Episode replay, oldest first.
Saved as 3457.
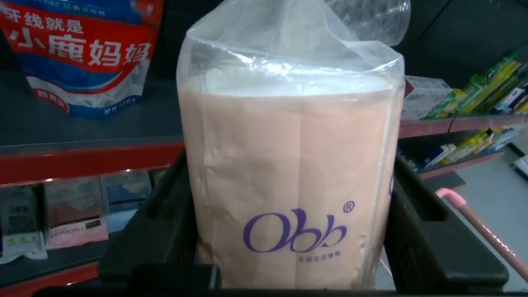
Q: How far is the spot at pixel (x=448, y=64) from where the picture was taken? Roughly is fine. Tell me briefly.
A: About 1125 mm.
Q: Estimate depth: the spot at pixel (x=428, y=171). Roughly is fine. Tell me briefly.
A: Roughly 1343 mm.
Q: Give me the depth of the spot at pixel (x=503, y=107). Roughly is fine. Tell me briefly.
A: About 1064 mm.
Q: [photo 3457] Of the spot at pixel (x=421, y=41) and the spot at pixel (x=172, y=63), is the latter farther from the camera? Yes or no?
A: no
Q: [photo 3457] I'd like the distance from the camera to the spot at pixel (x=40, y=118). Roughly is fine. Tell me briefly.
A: Its depth is about 330 mm.
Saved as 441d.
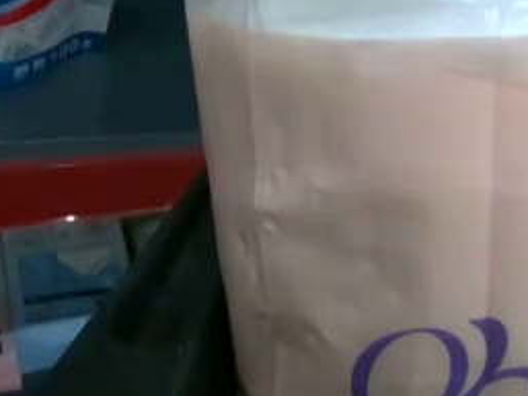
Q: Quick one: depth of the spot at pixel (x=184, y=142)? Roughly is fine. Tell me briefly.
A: The camera is 398 mm from the spot at pixel (x=184, y=142).
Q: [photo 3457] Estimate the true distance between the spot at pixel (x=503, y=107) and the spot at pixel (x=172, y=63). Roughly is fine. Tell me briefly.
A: 1261 mm or so.
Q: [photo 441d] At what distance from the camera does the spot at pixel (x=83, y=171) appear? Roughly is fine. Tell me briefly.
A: Somewhere near 383 mm.
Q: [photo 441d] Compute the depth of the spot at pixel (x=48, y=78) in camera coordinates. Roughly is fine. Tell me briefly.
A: Roughly 405 mm.
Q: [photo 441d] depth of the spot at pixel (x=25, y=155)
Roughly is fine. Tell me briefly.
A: The camera is 374 mm from the spot at pixel (x=25, y=155).
